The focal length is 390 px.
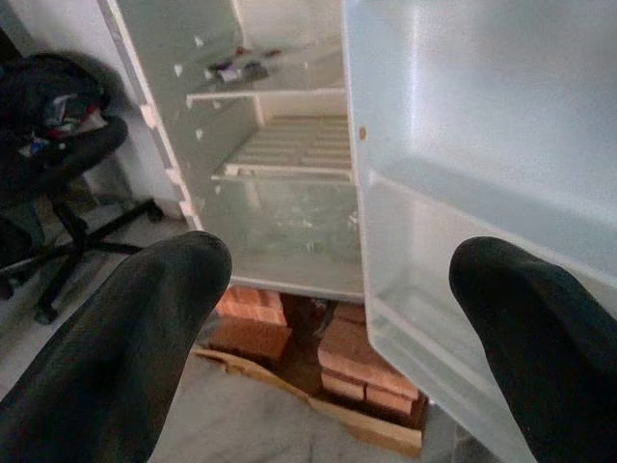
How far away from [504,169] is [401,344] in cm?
33.4

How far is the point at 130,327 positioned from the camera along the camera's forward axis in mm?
63

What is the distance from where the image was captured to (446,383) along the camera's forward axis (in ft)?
1.837

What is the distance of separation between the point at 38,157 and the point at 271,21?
71.1 centimetres

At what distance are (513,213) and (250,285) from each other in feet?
2.100

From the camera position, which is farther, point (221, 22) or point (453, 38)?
point (221, 22)

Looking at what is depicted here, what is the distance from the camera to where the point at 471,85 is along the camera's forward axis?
14.91 inches

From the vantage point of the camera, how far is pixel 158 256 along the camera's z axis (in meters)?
0.078

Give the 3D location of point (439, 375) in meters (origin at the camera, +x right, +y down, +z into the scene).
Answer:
(0.185, 0.210, 0.569)

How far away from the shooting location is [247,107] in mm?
929

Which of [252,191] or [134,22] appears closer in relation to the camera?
[134,22]

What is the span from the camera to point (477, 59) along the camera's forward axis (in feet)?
1.181

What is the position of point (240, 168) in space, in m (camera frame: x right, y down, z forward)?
(-0.151, -0.133, 0.833)

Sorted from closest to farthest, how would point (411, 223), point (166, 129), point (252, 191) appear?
point (411, 223) < point (166, 129) < point (252, 191)

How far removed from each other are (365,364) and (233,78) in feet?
2.010

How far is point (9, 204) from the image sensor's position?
98.3 centimetres

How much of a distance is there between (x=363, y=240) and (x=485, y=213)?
17.4 cm

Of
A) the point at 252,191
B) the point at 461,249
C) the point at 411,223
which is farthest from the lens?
the point at 252,191

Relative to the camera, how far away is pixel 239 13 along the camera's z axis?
0.864 meters

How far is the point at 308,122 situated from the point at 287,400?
0.653 metres

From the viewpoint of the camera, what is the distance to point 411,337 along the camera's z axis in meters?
0.596

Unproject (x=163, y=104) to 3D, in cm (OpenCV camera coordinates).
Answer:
(-26.3, -22.4, 69.5)
